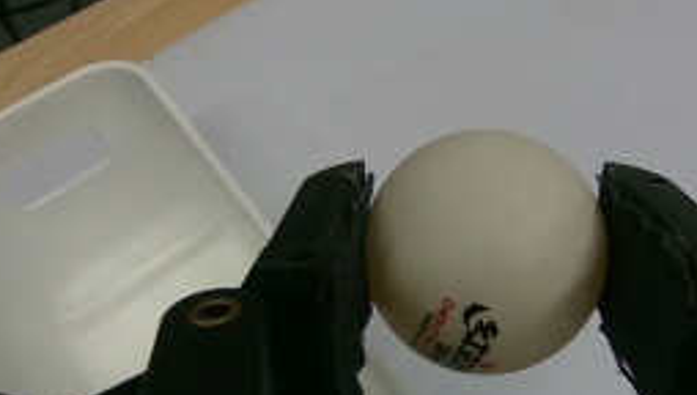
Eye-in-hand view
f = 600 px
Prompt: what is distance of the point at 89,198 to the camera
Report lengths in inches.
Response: roughly 10.6 inches

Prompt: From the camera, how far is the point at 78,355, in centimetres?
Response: roughly 27.6 centimetres

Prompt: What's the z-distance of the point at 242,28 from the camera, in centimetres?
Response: roughly 37.1 centimetres

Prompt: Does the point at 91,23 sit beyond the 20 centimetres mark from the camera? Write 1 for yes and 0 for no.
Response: 1

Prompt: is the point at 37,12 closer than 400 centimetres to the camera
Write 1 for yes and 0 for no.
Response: 1

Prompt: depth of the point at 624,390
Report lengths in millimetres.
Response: roughly 229 millimetres

